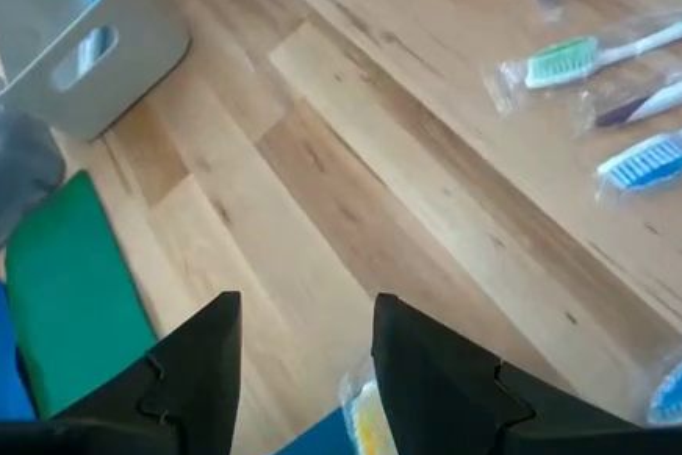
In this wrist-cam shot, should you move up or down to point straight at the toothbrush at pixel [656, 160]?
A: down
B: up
B

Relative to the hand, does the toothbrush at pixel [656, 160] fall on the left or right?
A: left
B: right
B

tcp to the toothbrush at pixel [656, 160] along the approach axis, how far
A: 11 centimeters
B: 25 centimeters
A

